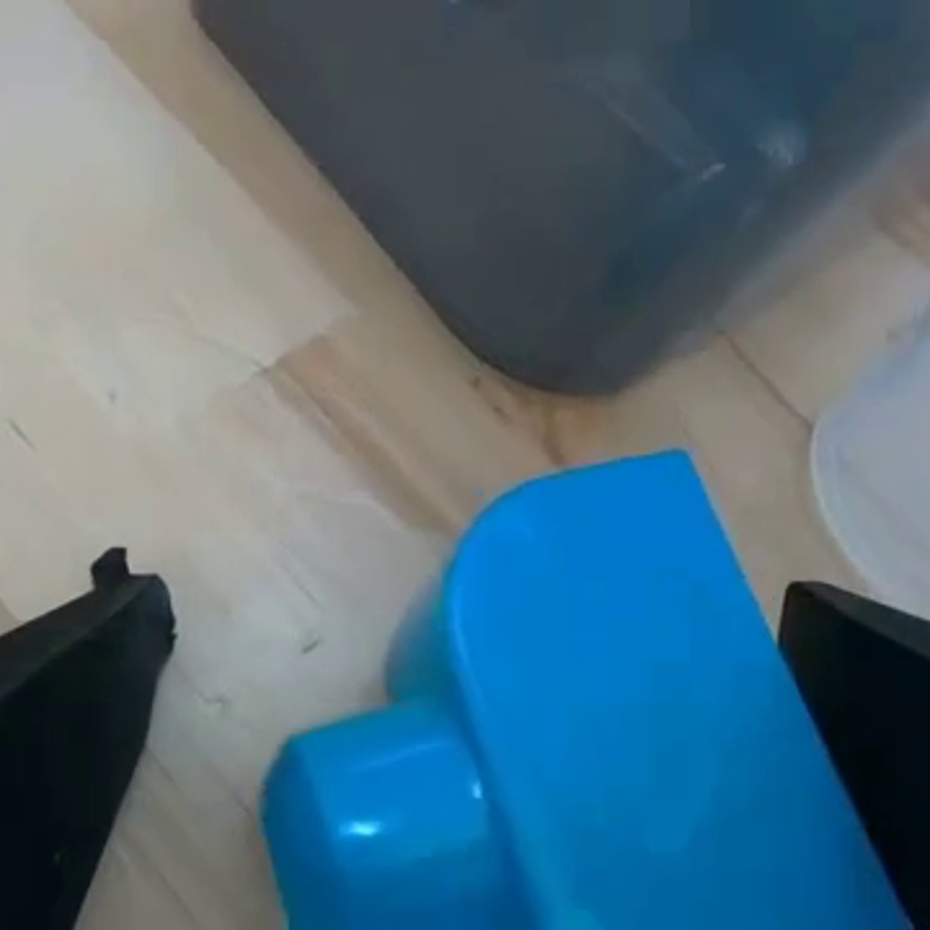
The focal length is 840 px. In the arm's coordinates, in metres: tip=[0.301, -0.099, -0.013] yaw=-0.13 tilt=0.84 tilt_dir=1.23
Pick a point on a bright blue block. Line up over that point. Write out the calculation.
Bright blue block: at (608, 698)
Where the gripper would land: (481, 611)
Offset right in the image ≈ 0.003 m
Offset up in the image ≈ -0.017 m
Image right, in the arm's axes = (cos(yaw), sin(yaw)) = (cos(-0.13), sin(-0.13)) = (0.992, -0.130)
Image up, in the arm's axes = (-sin(yaw), cos(yaw)) = (0.130, 0.992)
Move = offset right · image right + offset up · image up = 0.003 · (0.992, -0.130) + (-0.017) · (0.130, 0.992) = (0.001, -0.017) m
New position = tip + move = (0.301, -0.099) + (0.001, -0.017) = (0.302, -0.116) m
Length of the move = √(0.001² + (-0.017)²) = 0.017 m
Lined up before moving (within 0.02 m)? 0.017 < 0.02, so yes
